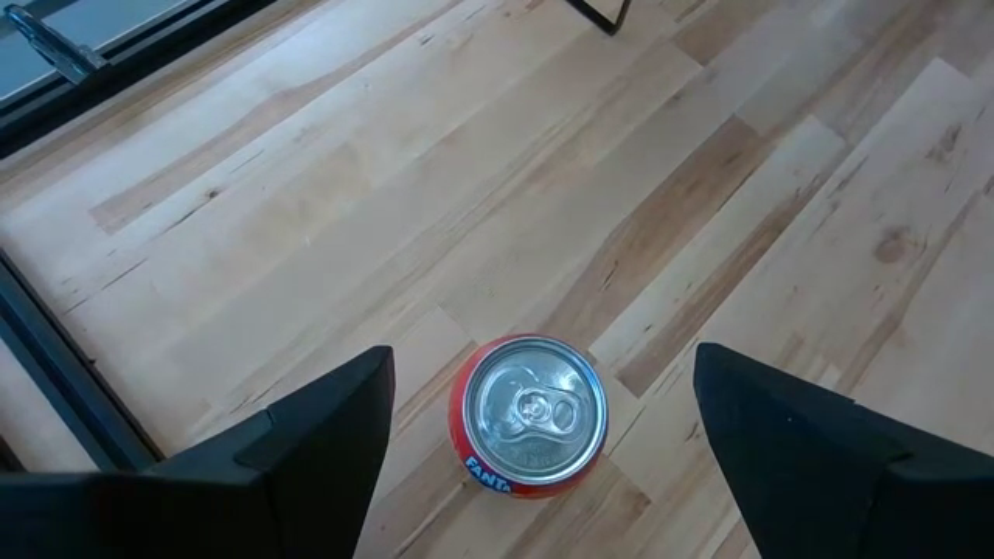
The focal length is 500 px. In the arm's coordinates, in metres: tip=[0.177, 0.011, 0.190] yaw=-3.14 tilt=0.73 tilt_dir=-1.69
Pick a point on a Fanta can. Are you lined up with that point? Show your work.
Fanta can: at (528, 413)
Spot straight below the gripper: (505, 418)
Offset right in the image ~ 0.009 m
Offset up in the image ~ 0.002 m
Image right, in the arm's axes = (cos(yaw), sin(yaw)) = (cos(-3.14), sin(-3.14)) = (-1.000, -0.002)
Image up, in the arm's axes = (-sin(yaw), cos(yaw)) = (0.002, -1.000)
Move = offset right * image right + offset up * image up = 0.009 * (-1.000, -0.002) + 0.002 * (0.002, -1.000) = (-0.009, -0.002) m
New position = tip + move = (0.177, 0.011) + (-0.009, -0.002) = (0.168, 0.009) m
Length of the move = sqrt((-0.009)**2 + (-0.002)**2) = 0.009 m
Lined up (within 0.02 m)? 0.009 < 0.02, so yes
